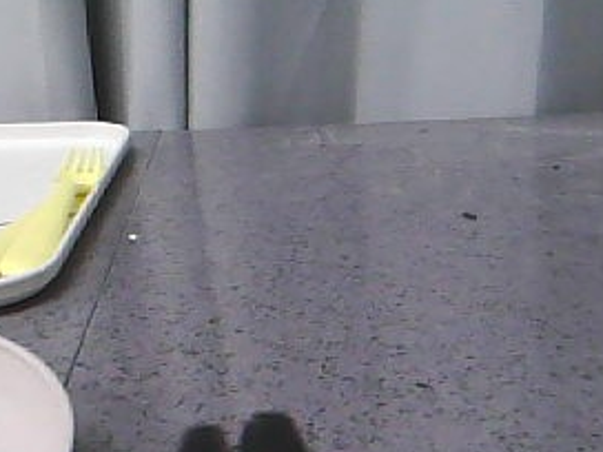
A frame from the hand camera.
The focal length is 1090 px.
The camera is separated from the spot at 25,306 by 446 millimetres.
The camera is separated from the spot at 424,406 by 364 millimetres.
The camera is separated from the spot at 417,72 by 727 millimetres.
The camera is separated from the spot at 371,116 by 741 millimetres.
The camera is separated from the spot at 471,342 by 408 millimetres.
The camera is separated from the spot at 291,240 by 513 millimetres.
